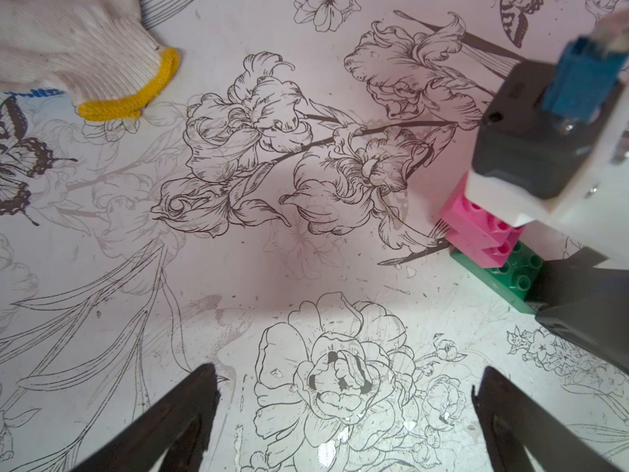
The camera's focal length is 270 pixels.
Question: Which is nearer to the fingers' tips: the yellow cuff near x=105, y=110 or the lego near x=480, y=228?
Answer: the lego

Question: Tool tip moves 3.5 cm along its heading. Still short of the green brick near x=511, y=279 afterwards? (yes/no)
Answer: yes

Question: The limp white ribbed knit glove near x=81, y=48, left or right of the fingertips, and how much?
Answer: 18.3 cm left

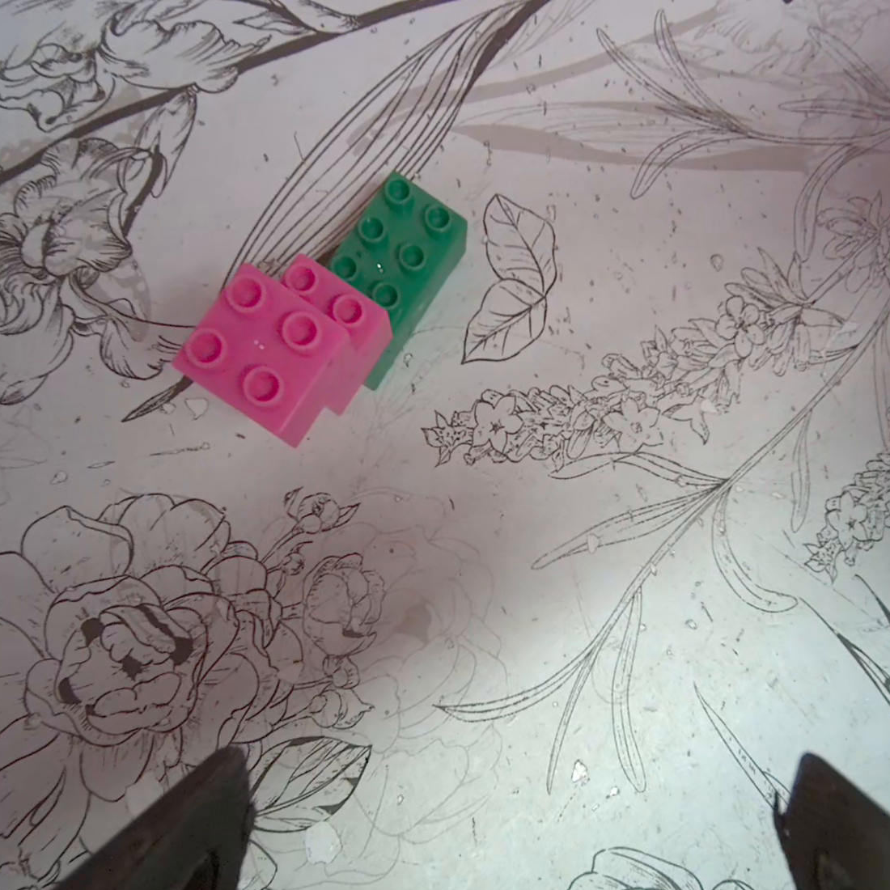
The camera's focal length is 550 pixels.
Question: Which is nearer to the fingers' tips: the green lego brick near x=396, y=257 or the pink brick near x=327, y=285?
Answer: the pink brick

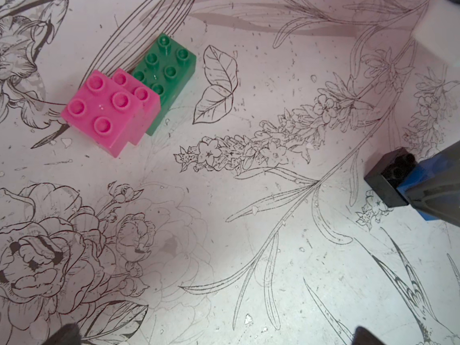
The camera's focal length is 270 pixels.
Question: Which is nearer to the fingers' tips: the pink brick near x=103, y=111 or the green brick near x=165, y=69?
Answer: the pink brick

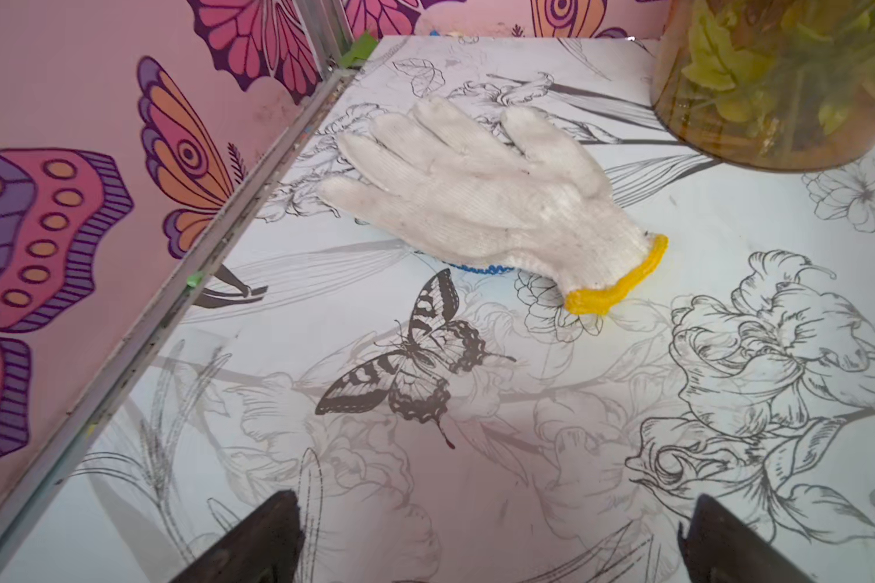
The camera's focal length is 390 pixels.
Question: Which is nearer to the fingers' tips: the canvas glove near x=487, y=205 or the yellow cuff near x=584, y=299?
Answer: the yellow cuff

